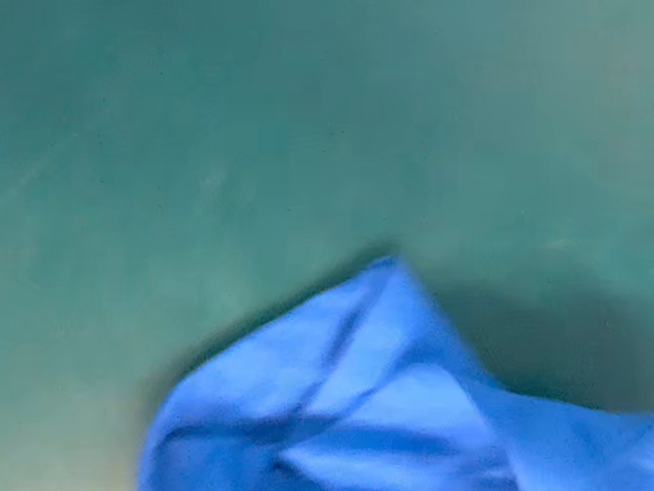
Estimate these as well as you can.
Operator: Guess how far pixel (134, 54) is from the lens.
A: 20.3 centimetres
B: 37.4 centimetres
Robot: A
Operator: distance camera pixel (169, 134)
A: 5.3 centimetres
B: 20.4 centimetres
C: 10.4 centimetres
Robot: B
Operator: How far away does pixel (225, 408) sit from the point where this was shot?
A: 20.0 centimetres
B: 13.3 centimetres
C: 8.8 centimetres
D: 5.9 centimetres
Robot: A
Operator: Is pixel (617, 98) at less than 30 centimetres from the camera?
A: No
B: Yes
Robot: B
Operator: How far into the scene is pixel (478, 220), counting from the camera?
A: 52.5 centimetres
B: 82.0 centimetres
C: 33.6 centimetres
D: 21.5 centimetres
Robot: D
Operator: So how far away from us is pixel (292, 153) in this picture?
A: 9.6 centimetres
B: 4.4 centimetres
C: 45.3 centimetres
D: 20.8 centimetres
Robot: D
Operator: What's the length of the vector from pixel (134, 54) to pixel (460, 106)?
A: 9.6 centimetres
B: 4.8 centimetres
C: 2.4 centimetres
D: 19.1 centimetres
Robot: A
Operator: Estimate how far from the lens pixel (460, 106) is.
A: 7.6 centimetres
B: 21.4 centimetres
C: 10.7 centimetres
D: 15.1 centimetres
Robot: B
